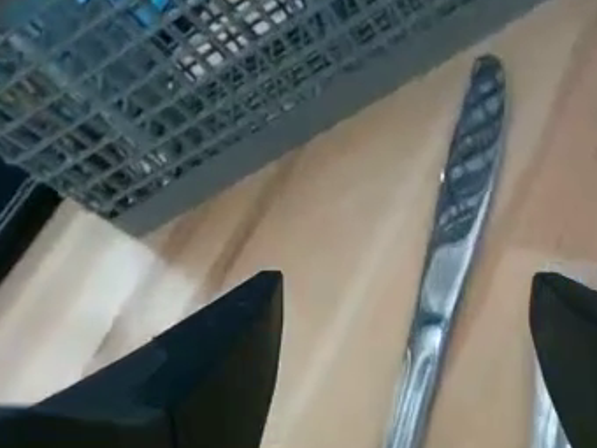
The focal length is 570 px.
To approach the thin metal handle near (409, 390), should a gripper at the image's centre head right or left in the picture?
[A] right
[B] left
A

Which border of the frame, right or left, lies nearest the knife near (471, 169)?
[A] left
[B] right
B

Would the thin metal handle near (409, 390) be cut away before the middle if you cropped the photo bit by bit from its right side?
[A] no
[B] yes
B

